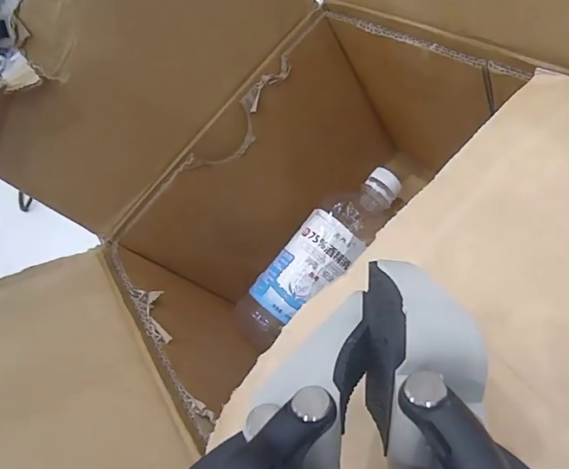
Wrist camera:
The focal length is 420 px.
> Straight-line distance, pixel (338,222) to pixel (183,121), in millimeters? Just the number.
129
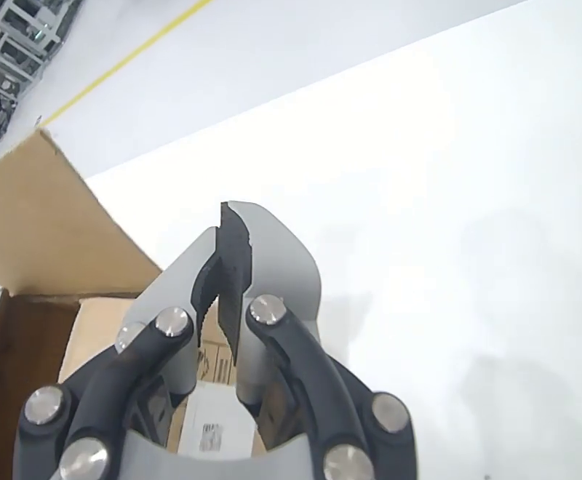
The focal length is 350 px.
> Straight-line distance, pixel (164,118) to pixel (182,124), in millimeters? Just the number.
205
